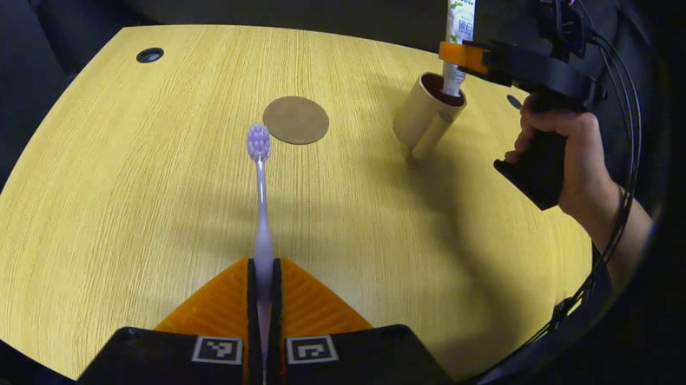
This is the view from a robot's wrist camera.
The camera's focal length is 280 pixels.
the spot at pixel column 116, row 93 range from camera (centimetres) ... 33.7
d(the spot at pixel column 295, row 338, the spot at pixel column 244, row 323) (centimetres) ... 2.4
the spot at pixel column 105, row 238 camera range (centimetres) ... 24.1
the spot at pixel column 243, row 345 camera depth (centimetres) ... 7.4
